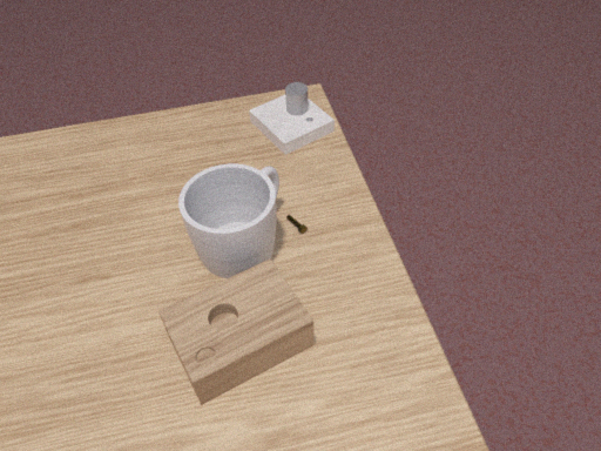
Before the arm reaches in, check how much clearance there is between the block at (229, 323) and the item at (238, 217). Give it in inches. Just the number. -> 0.6
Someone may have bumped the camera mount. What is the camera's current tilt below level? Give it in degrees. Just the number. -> 49
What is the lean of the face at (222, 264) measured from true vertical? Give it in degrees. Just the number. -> 7
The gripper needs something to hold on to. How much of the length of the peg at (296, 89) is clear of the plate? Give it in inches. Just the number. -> 1.2
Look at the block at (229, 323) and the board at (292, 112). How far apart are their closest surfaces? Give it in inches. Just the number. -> 7.7
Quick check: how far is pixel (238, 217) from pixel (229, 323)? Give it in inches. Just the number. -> 5.7
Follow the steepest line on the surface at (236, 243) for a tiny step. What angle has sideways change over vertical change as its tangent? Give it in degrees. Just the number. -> 2
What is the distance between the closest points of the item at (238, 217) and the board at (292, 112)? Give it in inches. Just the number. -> 3.5
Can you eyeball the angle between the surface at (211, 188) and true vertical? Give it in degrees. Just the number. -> 3
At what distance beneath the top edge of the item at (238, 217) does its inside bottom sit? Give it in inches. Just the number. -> 3.0
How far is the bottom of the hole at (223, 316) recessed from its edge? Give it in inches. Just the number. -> 0.6
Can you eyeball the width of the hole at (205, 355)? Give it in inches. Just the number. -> 0.7
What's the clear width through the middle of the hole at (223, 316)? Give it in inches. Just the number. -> 1.1
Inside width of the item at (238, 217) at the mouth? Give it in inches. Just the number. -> 3.2
